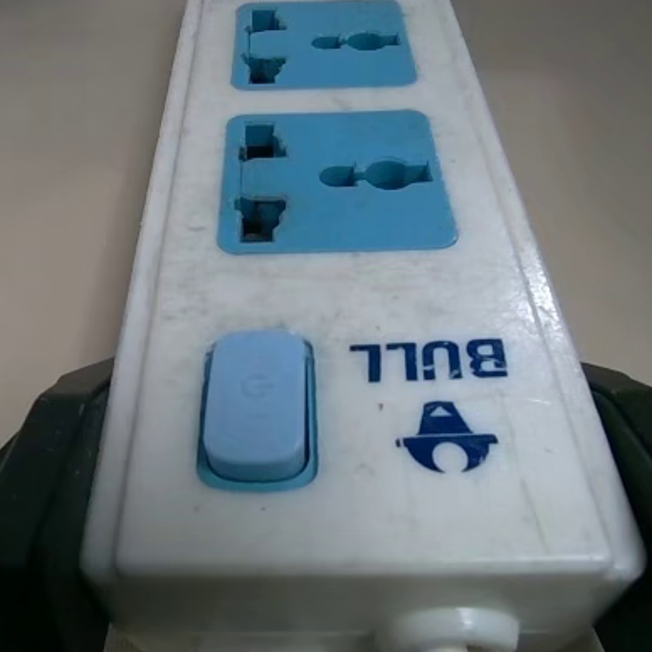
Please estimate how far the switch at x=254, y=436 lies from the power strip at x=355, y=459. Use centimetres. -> Straight line: 1.1 cm.
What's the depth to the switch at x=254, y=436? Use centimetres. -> Approximately 6.7 cm.
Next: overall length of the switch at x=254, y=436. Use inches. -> Estimated 0.7 in.
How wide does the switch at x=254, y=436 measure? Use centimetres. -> Approximately 1.1 cm.
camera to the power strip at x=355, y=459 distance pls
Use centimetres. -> Depth: 6.8 cm.
